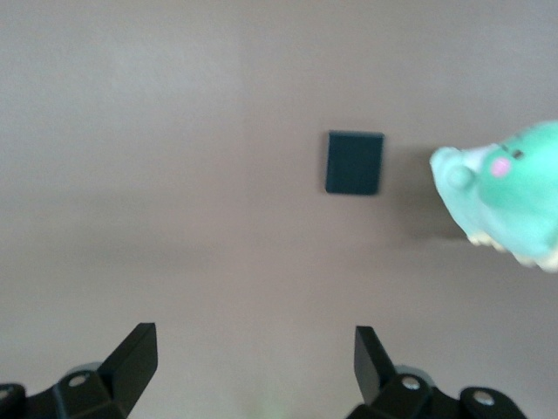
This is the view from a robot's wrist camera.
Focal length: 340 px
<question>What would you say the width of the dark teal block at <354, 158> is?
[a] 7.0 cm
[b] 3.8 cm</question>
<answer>[a]</answer>
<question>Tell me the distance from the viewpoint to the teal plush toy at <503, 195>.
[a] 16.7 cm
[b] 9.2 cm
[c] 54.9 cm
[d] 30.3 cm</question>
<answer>[d]</answer>
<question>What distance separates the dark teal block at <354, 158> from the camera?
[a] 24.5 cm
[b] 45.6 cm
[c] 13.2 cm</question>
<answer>[b]</answer>
